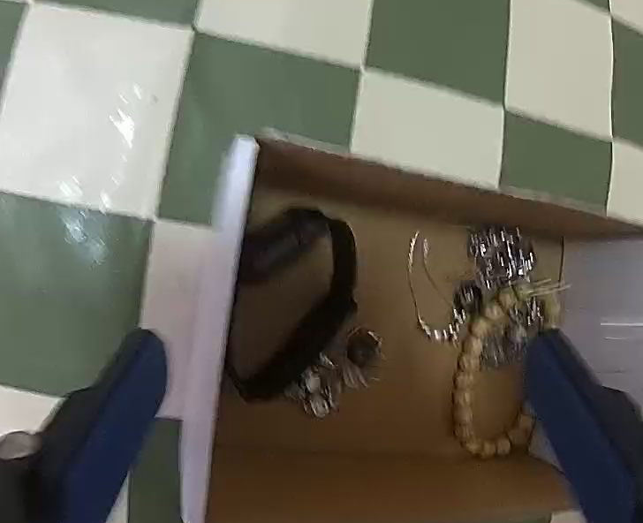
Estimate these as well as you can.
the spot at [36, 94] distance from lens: 8 inches.
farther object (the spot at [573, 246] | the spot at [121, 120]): The spot at [573, 246].
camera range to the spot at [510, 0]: 10 inches.
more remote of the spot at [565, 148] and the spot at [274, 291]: The spot at [565, 148].
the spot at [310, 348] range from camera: 8 inches.
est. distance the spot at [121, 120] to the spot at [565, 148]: 9 inches.
